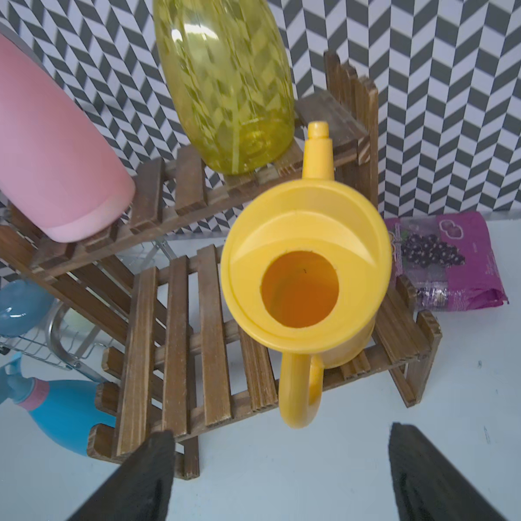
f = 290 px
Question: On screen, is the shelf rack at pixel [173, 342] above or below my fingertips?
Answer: above

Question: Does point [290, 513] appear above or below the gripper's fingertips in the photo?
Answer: below

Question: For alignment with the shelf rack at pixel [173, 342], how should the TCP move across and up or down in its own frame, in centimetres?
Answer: left 9.2 cm, then down 11.0 cm

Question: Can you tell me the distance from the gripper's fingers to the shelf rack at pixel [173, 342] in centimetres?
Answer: 22.8 cm

